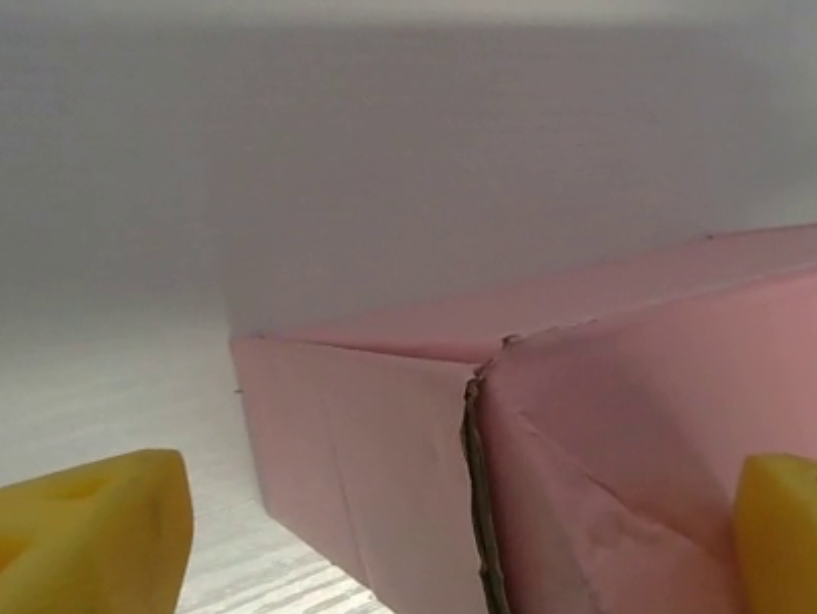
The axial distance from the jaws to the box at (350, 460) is 0.018 m.
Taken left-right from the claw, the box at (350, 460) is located 0.016 m to the left.
